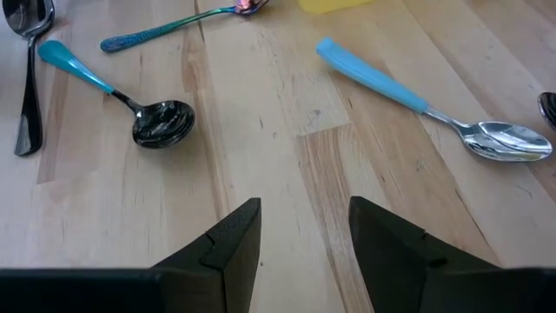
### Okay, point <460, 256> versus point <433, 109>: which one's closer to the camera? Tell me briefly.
point <460, 256>

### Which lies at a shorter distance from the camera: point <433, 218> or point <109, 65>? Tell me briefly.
Pretty sure it's point <433, 218>.

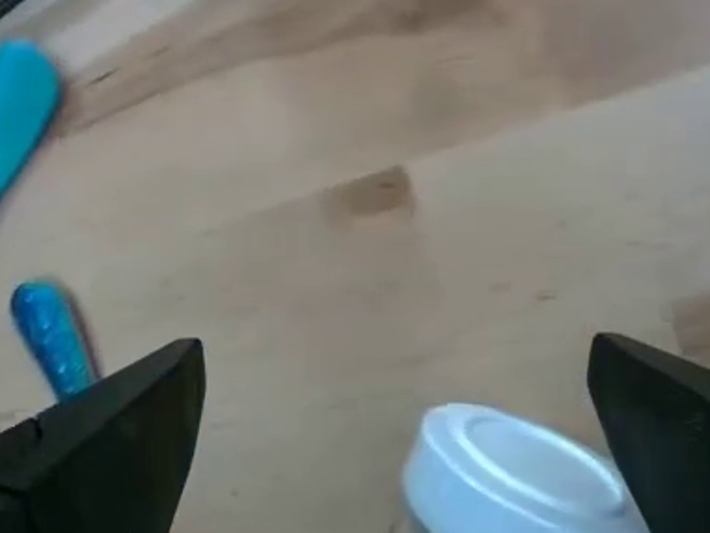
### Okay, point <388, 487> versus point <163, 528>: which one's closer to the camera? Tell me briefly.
point <163, 528>

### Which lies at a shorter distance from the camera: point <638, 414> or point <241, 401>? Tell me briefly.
Pretty sure it's point <638, 414>.

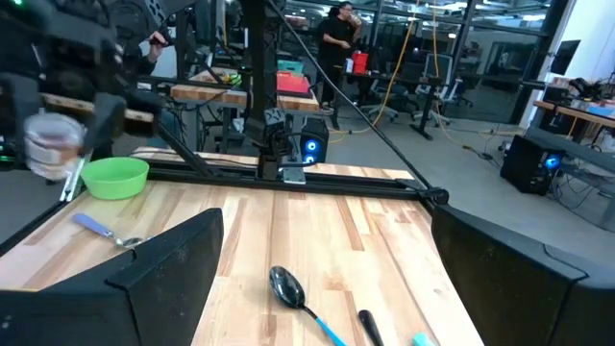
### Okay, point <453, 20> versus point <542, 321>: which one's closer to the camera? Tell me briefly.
point <542, 321>

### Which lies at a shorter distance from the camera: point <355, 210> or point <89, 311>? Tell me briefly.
Pretty sure it's point <89, 311>.

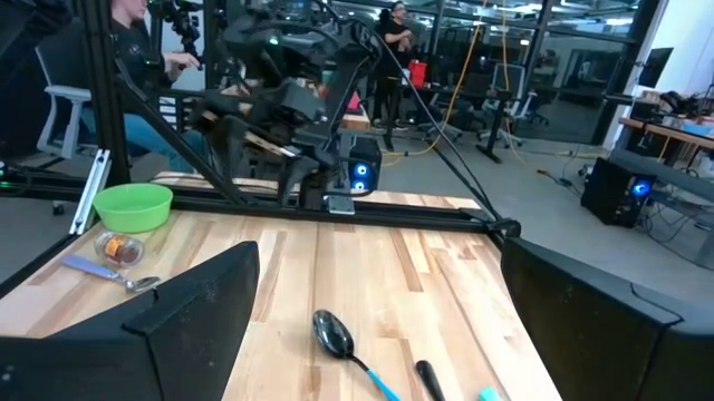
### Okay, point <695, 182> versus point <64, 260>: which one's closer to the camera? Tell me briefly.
point <64, 260>

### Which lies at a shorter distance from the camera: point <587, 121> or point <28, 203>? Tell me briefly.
Pretty sure it's point <28, 203>.

